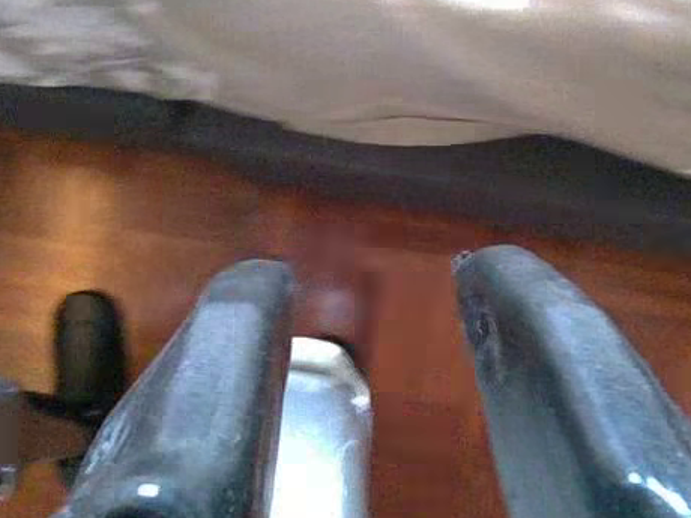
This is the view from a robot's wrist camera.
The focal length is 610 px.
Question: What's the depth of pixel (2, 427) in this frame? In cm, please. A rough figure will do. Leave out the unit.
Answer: 43

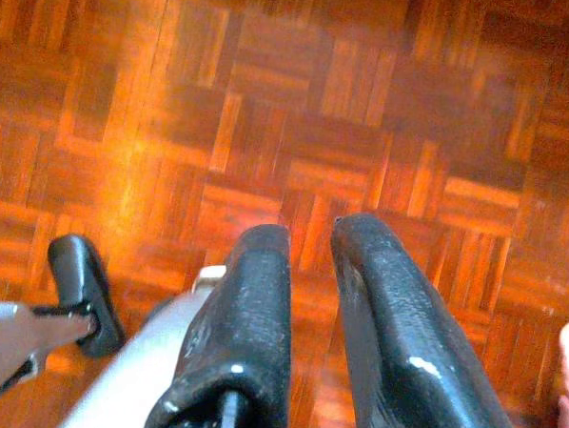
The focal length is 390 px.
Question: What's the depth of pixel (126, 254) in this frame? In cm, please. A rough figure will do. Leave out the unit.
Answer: 65

